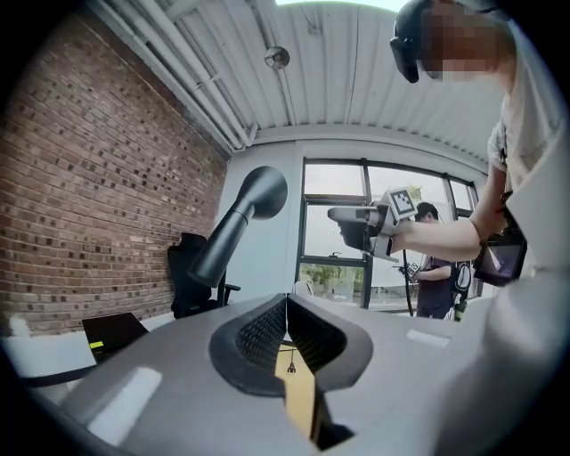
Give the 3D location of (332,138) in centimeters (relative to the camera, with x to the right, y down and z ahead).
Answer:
(70.2, -128.3, 163.9)

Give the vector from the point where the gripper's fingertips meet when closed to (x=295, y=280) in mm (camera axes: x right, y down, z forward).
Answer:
(146, 628, 1556)

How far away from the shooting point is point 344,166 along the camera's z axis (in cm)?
187.7

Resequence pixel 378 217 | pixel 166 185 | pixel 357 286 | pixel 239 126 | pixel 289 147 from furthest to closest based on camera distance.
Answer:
pixel 289 147 > pixel 357 286 > pixel 239 126 > pixel 166 185 > pixel 378 217

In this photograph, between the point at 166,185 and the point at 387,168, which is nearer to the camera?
the point at 166,185

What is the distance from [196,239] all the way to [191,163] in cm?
86.4

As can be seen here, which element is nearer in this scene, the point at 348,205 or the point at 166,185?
the point at 166,185

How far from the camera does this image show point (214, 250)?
0.585 feet

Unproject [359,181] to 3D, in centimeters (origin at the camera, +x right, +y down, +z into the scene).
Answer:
(113.2, -70.4, 178.3)

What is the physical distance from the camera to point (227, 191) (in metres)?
1.86

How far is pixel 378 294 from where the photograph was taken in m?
1.44

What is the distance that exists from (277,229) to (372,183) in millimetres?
1540

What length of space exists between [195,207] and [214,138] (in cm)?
101.9

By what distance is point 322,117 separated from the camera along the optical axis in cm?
149.1

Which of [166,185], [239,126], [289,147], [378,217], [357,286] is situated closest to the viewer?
[378,217]

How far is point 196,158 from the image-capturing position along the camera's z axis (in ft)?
4.33

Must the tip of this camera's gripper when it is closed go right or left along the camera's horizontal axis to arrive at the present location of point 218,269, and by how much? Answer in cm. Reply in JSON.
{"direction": "left", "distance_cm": 9.9}

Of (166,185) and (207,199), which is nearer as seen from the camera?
(166,185)

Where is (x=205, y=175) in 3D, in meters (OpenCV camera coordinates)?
(-0.993, -0.671, 1.508)

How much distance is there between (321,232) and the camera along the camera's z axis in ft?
5.80

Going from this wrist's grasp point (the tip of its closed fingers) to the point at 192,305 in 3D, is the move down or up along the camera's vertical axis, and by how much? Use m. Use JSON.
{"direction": "down", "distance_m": 0.483}

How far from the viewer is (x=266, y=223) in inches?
65.41

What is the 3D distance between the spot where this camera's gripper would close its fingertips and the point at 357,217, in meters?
0.23

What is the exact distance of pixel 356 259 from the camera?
5.240 feet

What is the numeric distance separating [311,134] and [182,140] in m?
1.60

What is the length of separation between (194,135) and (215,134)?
342 millimetres

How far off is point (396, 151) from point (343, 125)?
2.870 feet
